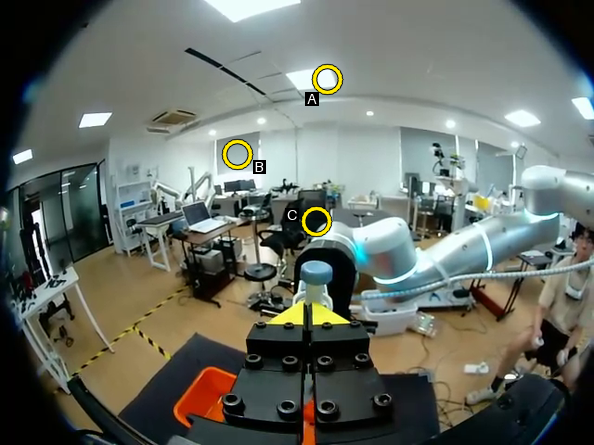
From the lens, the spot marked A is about 7 ft away.
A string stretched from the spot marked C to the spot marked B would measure 12 ft.
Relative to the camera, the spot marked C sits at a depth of 10 ft.
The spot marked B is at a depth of 17 ft.
